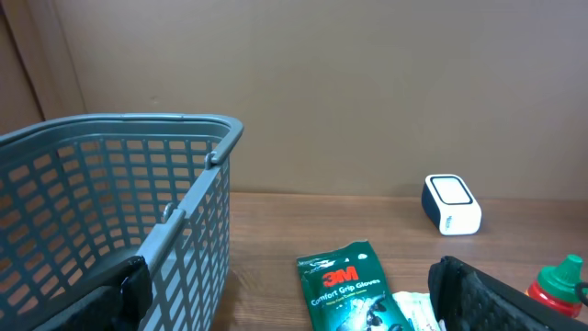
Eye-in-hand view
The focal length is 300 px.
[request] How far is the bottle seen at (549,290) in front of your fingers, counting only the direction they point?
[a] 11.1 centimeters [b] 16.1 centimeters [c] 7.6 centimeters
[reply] b
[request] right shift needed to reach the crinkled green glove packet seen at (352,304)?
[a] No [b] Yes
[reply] b
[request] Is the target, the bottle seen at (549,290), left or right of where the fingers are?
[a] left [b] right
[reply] b
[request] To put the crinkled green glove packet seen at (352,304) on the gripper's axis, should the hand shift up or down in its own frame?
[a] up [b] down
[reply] b
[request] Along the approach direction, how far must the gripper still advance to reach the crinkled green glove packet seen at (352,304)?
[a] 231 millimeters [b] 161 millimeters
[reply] a
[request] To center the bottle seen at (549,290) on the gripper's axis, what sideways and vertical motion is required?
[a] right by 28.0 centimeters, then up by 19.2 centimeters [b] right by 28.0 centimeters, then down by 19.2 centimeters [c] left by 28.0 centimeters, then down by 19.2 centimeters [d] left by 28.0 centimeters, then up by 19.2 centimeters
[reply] b
